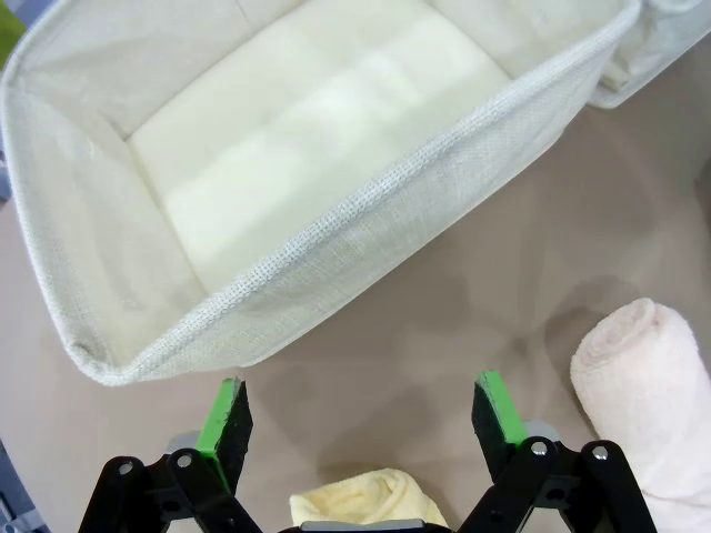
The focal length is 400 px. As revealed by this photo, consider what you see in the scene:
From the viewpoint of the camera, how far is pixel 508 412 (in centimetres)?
11.0

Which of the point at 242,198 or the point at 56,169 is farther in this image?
the point at 242,198

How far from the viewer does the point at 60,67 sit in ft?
0.594

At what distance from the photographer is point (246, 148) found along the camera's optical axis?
0.264 m

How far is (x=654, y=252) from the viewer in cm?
22.7

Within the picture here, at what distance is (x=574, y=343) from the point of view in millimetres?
228

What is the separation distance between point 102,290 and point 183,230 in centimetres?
11.0

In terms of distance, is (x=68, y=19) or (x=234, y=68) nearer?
(x=68, y=19)

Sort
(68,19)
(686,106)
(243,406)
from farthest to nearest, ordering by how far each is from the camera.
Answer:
(686,106) > (68,19) > (243,406)

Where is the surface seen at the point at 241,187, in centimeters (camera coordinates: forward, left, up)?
(26.2, 7.6, 5.8)

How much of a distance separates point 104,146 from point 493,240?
0.878ft

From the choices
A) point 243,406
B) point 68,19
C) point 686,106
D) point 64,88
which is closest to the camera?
point 243,406

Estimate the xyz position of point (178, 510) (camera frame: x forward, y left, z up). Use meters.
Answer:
(0.086, 0.046, -0.062)

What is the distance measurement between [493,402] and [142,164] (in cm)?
28.7

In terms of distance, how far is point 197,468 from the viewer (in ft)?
0.285

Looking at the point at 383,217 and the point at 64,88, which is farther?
the point at 64,88

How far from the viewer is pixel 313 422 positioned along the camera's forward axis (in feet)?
0.796

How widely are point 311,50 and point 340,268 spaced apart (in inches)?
7.93

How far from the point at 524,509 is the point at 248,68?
1.017ft

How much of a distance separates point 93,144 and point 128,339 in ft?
0.479

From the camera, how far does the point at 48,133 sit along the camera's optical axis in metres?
0.171

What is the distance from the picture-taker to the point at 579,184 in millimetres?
238

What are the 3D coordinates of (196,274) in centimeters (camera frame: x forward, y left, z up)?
(25.9, 10.7, -0.1)
